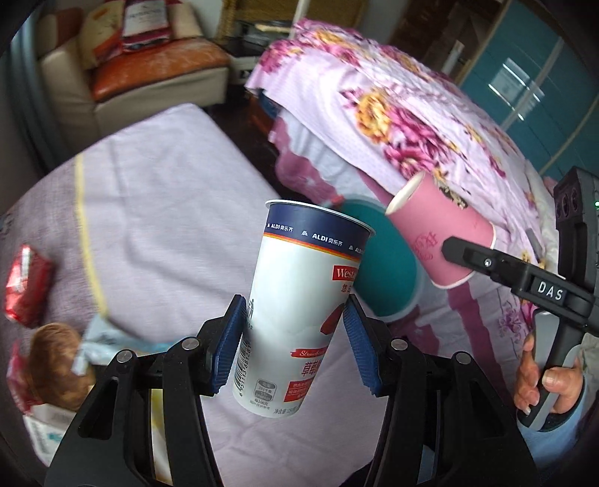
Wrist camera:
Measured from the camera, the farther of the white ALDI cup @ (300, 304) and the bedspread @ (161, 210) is the bedspread.
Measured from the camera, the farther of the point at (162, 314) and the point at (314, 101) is the point at (314, 101).
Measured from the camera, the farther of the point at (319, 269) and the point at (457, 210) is the point at (457, 210).
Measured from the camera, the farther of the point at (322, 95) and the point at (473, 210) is the point at (322, 95).
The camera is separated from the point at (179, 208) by 258 millimeters.
